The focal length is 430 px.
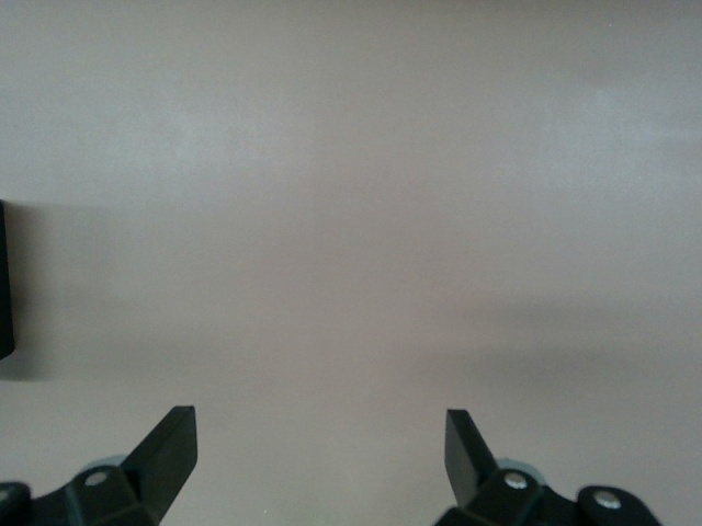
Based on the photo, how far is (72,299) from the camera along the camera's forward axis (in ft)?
1.936

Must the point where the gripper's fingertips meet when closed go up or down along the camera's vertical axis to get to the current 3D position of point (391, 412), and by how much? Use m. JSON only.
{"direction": "down", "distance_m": 0.151}

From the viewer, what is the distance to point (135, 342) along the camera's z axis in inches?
23.51

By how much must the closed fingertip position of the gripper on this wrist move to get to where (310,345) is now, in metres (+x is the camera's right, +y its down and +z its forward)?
(-0.049, 0.053, 0.427)

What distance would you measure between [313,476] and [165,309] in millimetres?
322

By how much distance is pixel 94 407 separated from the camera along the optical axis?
613 mm

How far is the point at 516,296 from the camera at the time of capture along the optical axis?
0.572 meters

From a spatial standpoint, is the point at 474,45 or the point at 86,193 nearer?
the point at 474,45

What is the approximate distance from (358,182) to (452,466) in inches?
17.91

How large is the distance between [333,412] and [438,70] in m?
0.481

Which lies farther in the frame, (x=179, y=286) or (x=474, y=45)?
(x=179, y=286)

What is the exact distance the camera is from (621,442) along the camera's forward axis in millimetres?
599

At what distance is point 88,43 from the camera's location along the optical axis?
53.8 cm

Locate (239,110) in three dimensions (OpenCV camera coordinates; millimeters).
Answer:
(-147, -200, 546)

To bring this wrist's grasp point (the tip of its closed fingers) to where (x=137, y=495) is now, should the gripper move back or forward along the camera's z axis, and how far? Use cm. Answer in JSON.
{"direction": "back", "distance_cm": 5.2}

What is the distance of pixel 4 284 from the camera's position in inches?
22.75

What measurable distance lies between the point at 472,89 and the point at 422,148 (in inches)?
3.75

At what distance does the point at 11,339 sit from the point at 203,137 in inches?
15.55

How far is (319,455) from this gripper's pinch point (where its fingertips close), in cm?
50.2

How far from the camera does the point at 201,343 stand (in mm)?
595

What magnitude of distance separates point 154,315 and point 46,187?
22.2cm

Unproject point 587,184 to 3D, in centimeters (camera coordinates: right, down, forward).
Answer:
(30.4, -10.4, 54.8)

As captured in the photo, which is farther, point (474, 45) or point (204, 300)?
point (204, 300)

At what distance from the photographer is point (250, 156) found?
55.4 cm

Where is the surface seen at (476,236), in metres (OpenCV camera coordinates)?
(0.163, -0.038, 0.562)
